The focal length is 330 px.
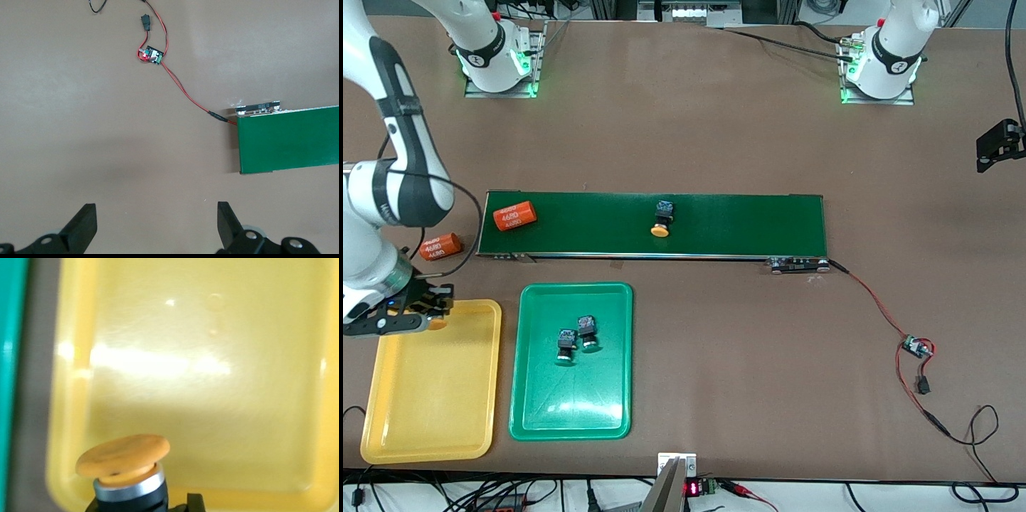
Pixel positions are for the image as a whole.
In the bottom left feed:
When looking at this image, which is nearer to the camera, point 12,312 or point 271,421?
point 12,312

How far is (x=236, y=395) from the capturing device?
0.304 meters

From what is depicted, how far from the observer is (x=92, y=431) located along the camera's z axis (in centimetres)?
29.6

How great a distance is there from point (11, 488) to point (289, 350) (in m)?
0.287

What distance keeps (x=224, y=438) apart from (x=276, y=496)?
0.073 meters

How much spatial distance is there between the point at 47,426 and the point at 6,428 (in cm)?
3.4

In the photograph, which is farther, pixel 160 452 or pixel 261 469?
pixel 261 469

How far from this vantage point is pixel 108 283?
0.297 metres

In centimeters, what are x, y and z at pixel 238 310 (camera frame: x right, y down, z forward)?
(6.4, -6.8, 30.5)

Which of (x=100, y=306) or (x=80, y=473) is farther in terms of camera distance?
(x=100, y=306)

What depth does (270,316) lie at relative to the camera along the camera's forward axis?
306 mm

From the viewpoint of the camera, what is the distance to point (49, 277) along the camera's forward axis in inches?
11.68

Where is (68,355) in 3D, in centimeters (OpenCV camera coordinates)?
(-8.2, -2.4, 27.0)

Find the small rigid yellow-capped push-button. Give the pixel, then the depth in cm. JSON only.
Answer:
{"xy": [123, 474], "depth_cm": 13.1}

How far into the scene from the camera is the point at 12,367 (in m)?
0.274

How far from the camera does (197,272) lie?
303 mm

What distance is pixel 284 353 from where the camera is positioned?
1.007 ft

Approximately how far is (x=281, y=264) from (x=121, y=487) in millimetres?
266
